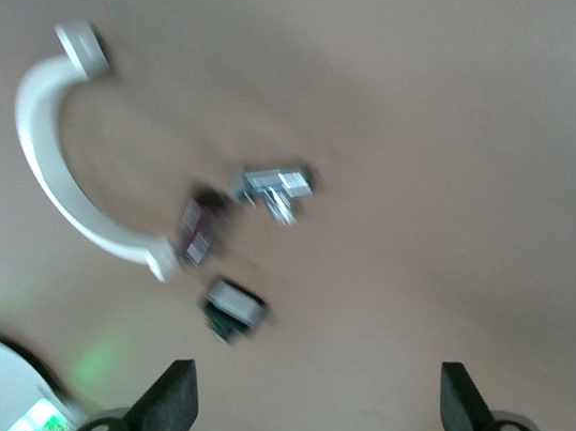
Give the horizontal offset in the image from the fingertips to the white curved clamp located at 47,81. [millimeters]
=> left: 204 millimeters
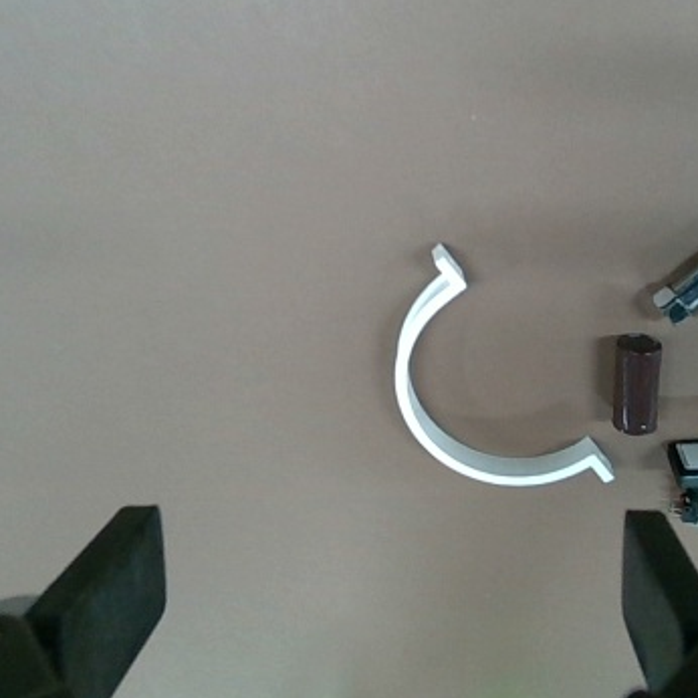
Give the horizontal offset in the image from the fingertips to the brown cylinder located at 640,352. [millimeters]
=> right: 136 millimeters
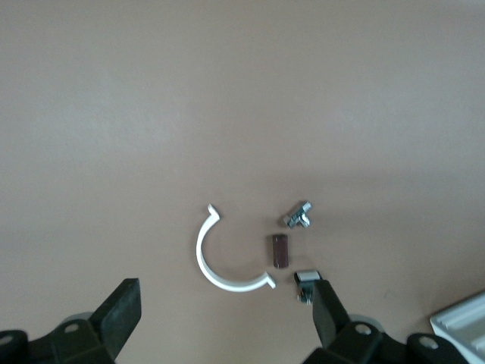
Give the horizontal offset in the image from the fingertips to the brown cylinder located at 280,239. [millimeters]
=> right: 77 millimeters
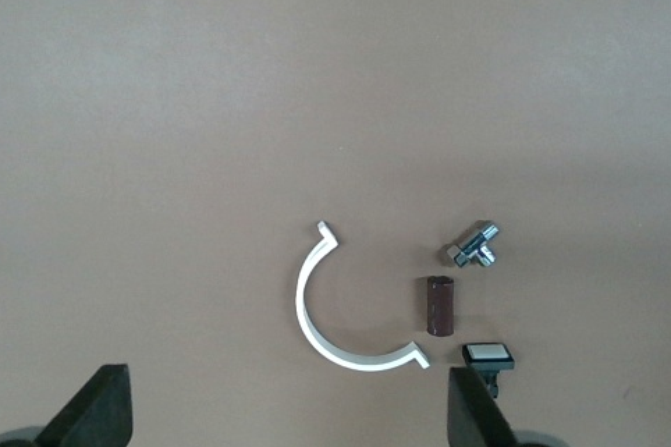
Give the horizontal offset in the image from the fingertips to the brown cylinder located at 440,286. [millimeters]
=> right: 136 millimeters
